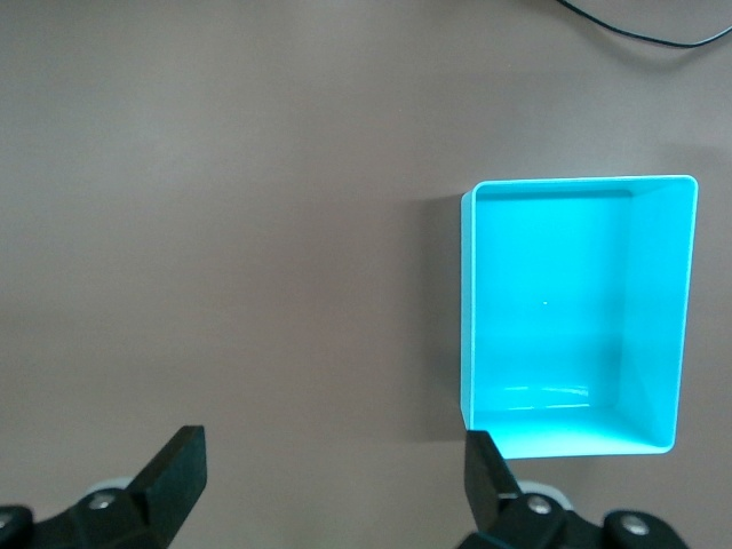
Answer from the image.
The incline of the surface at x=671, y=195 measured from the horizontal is 83°.
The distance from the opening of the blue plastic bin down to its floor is 9 cm.
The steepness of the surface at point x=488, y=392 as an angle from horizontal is 0°.
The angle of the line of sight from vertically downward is 9°.
